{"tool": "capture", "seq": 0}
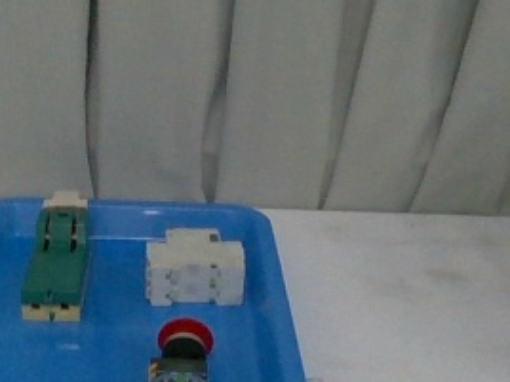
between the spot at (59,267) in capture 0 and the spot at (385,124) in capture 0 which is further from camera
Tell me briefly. That's the spot at (385,124) in capture 0.
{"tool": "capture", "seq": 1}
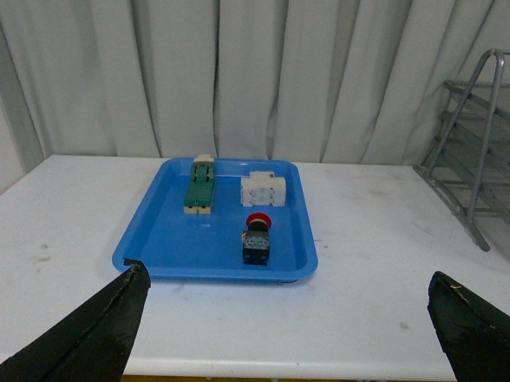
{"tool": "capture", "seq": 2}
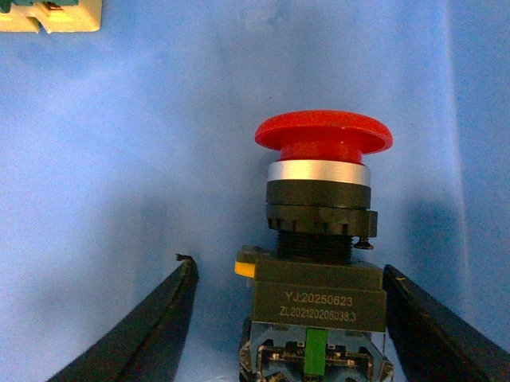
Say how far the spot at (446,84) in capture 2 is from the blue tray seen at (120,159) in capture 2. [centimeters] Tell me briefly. Estimated: 12 centimetres.
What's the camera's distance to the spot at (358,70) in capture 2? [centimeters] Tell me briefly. Depth: 12 centimetres.
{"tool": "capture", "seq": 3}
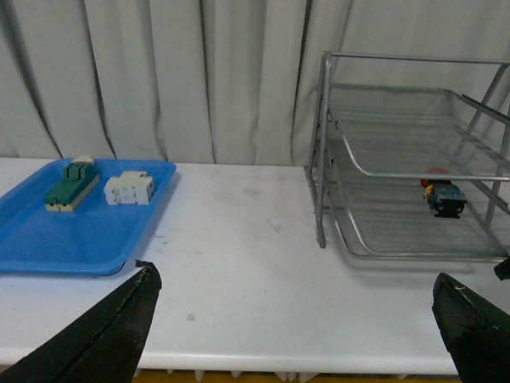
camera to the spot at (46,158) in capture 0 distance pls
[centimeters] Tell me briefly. The camera is 70 centimetres from the spot at (46,158) in capture 0.
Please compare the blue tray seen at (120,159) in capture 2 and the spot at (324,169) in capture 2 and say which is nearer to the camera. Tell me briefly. Pretty sure it's the spot at (324,169) in capture 2.
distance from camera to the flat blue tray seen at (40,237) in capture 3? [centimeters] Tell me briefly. Depth: 54 centimetres.
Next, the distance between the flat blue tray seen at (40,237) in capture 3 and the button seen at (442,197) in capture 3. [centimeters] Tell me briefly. About 63 centimetres, straight-line.
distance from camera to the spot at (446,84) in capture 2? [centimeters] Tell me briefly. It's about 11 centimetres away.
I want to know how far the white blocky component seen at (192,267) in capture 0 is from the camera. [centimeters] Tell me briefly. Approximately 58 centimetres.
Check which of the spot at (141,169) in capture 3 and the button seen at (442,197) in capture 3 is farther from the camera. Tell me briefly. The spot at (141,169) in capture 3, it's more distant.
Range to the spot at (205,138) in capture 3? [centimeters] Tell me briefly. Maybe 72 centimetres.
